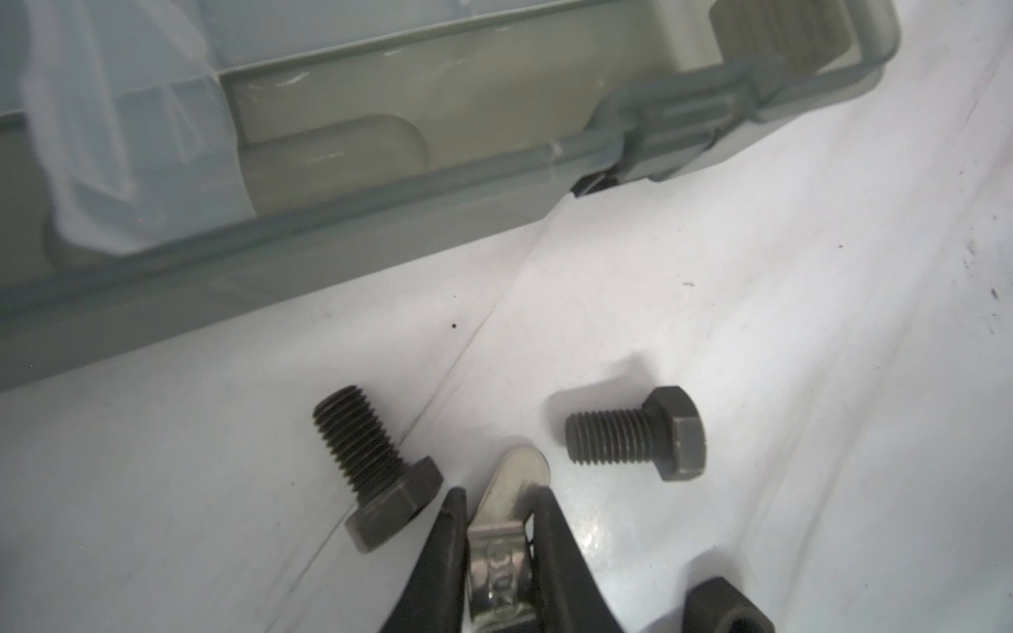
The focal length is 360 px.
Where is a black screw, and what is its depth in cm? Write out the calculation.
Pixel: (395, 489)
Edges: (325, 399), (407, 522)
Apparent span = √((407 - 325)² + (522 - 399)²) = 148 px
Physical span ≈ 3.4 cm
Distance = focal length × physical span / apparent span = 360 × 3.4 / 148 = 8.3 cm
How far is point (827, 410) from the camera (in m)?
0.120
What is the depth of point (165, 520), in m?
0.089
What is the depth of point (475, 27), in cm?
11.2
